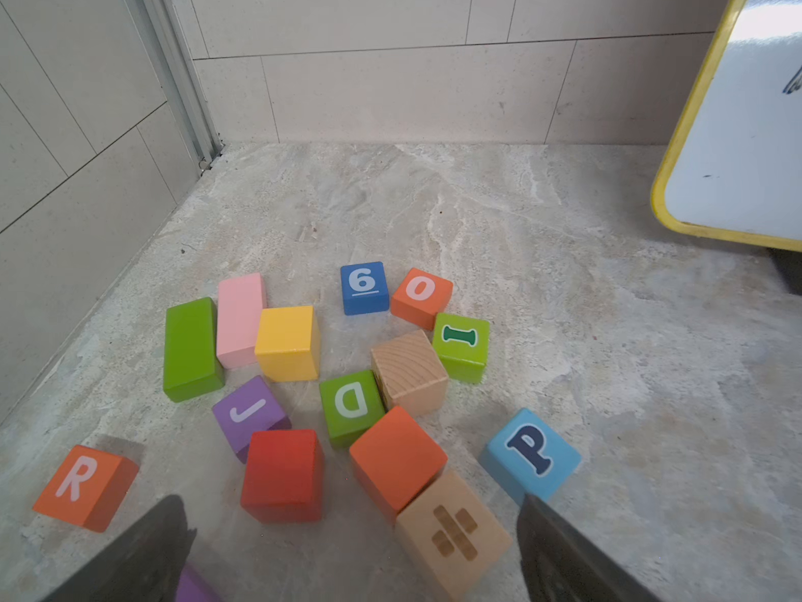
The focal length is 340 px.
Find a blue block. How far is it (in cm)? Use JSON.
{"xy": [527, 458], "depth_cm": 14.3}
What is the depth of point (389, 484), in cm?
13.2
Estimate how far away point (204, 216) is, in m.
0.318
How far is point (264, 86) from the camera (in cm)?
38.5
